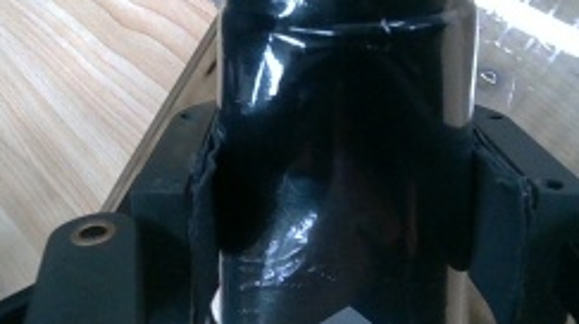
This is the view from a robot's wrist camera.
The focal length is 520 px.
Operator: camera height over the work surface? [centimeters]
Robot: about 22.4 cm
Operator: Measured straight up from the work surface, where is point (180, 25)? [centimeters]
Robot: about 0.0 cm
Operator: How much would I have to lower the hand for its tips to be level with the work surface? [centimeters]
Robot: about 11.8 cm
